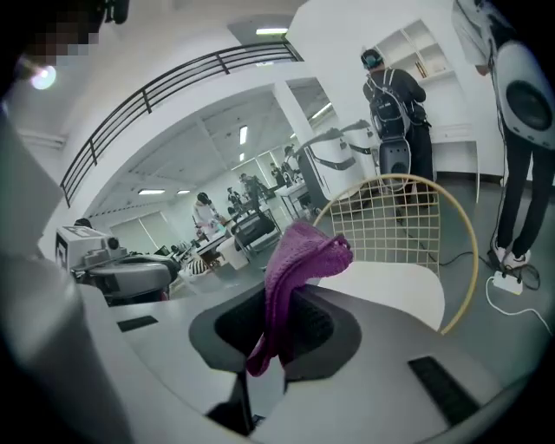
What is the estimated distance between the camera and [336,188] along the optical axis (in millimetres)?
1554

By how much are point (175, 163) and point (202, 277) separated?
117.03 inches

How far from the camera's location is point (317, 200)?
193.4 cm

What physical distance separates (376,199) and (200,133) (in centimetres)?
357.7

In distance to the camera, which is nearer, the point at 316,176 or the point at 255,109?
the point at 316,176

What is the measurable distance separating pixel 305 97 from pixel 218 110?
2651mm

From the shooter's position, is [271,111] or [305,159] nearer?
[305,159]

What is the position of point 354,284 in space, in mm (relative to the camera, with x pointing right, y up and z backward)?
(281, -246, -423)

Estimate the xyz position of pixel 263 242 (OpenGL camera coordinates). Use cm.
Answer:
(-27.1, -41.8, -224.9)

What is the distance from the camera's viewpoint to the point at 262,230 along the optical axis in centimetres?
145.5

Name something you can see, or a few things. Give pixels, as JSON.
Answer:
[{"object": "purple cloth", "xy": [300, 261]}]

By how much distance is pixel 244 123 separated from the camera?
3.00m

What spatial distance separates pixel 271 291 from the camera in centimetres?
8.4

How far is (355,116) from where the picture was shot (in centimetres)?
177.0

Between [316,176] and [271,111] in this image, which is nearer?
[316,176]

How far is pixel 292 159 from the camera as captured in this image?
2828mm

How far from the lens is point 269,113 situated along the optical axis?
303.8 centimetres

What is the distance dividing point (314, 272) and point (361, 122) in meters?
2.31
